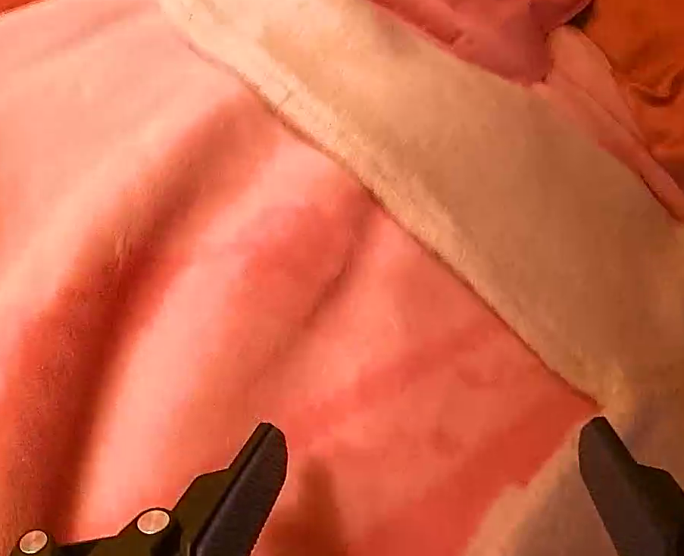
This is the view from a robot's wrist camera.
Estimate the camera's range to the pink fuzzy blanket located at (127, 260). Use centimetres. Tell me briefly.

I'd say 14.8 centimeters.

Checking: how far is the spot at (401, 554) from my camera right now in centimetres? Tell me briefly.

Around 12.3 centimeters.

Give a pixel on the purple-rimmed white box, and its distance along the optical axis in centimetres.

I can't answer that: there isn't a purple-rimmed white box in the photo.

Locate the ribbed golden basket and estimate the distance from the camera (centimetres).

I can't tell, because I don't see any ribbed golden basket.

